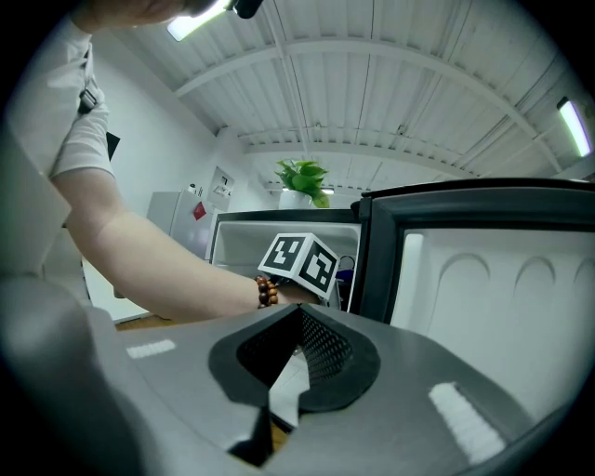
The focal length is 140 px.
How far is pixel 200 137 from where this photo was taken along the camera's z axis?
1.556 m

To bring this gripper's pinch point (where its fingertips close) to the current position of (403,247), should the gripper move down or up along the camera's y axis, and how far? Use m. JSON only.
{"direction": "up", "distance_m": 0.043}

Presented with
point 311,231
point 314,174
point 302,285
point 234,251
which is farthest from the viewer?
point 234,251

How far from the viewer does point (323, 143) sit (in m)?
2.090

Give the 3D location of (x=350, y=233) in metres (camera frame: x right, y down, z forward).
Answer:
(0.068, -0.001, 0.184)

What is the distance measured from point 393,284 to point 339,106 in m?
2.110

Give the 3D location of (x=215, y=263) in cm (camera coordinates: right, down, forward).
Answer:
(-24.1, 8.2, 36.1)

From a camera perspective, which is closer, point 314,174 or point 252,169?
point 314,174

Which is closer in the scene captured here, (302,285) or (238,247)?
(302,285)

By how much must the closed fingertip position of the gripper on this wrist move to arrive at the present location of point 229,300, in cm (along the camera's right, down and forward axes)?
(-6.9, 1.8, 2.7)

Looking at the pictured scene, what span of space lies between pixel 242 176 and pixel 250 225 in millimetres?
2725

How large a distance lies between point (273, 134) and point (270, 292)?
2.642m

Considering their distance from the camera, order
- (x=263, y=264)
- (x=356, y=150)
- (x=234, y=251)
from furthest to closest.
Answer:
(x=356, y=150), (x=234, y=251), (x=263, y=264)

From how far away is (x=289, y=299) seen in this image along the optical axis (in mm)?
168

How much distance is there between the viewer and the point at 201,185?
173.9cm

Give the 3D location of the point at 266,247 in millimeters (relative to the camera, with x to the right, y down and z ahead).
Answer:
(-127, 49, 518)

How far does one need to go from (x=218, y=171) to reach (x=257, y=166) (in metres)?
1.271

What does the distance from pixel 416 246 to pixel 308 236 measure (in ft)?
0.395

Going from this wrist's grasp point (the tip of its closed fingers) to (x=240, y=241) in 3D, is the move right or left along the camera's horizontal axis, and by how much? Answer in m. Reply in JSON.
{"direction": "left", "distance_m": 0.183}

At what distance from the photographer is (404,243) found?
88mm

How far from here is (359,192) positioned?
11.615ft

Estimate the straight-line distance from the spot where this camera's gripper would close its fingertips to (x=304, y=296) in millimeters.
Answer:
79

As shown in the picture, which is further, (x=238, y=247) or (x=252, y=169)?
(x=252, y=169)

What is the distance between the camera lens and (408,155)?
1.792 meters

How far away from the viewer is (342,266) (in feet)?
1.228

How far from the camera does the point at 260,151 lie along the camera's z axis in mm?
2356

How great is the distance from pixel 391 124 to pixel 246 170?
2.630m
